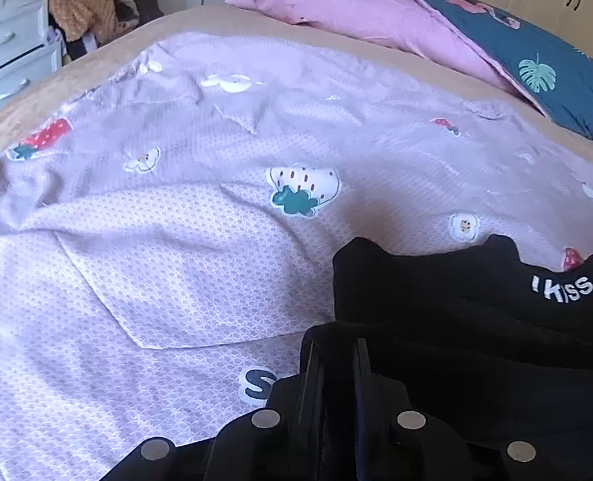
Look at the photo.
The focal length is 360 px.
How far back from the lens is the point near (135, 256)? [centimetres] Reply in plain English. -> That's 21.2 cm.
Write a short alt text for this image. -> A robot gripper over a black piece of clothing on a bed with a strawberry-patterned blanket.
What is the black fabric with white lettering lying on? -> It is lying on the pale purple patterned blanket.
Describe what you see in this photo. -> A bed is covered with a pale purple blanket decorated with strawberries and small flowers. A black piece of fabric with white lettering lies on it near the dark gripper at the bottom edge. Pink and dark green bedding with a leaf print is at the top right, and part of a light-coloured set of drawers shows at the top left.
